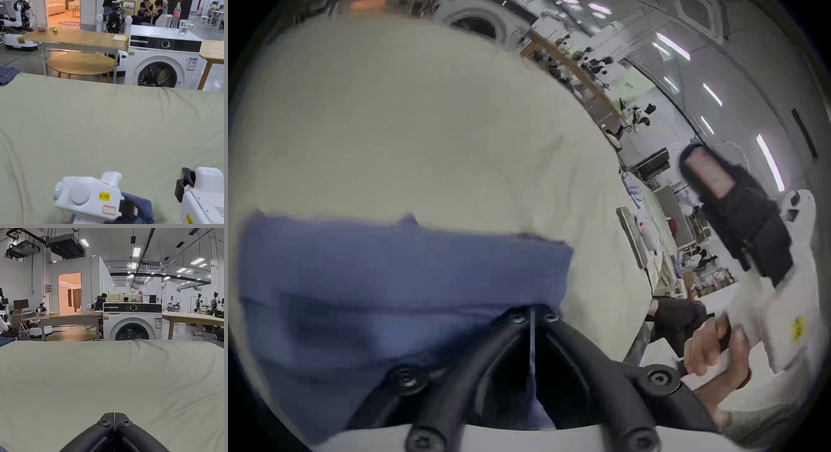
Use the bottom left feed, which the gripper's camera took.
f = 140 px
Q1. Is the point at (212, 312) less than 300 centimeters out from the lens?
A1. No

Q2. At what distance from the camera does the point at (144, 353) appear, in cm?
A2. 71.2 centimeters

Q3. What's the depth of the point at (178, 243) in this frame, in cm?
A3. 706.7 centimeters

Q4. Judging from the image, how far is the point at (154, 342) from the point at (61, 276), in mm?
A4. 6778 millimeters

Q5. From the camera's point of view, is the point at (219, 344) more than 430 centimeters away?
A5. No

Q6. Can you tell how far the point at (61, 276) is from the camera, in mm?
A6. 6231 millimeters

